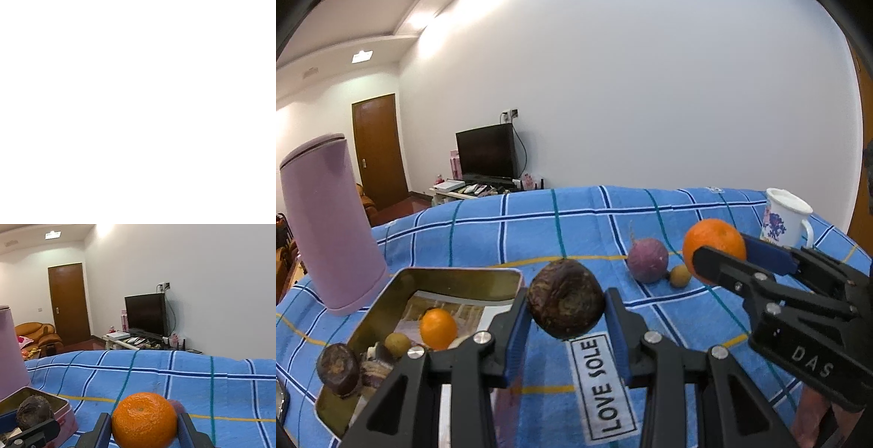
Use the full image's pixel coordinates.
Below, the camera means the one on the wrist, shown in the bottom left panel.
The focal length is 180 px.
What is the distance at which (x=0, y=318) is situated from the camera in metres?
0.321

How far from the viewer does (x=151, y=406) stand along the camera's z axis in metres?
0.107

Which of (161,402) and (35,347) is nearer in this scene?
(161,402)

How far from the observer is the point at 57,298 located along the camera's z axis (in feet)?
13.258

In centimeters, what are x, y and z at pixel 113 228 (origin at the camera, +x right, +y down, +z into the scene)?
(-40.8, -184.1, 262.3)

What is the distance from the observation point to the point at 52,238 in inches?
139.88

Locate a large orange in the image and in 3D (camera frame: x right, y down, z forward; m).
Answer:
(144, 424), at (0.004, 0.052, 0.096)

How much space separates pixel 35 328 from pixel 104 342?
5.272 ft

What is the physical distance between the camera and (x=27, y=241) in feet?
10.386

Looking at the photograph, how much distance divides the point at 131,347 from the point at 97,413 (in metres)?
1.626

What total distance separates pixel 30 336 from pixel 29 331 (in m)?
0.127

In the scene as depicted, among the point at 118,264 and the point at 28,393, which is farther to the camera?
the point at 118,264

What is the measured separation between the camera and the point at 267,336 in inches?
39.07

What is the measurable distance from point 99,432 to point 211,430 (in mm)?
183

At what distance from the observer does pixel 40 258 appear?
12.124 feet

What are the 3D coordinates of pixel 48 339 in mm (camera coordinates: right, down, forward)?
(-1728, -1, 3200)

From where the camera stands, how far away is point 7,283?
131.30 inches

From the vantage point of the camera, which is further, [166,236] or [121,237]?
[121,237]
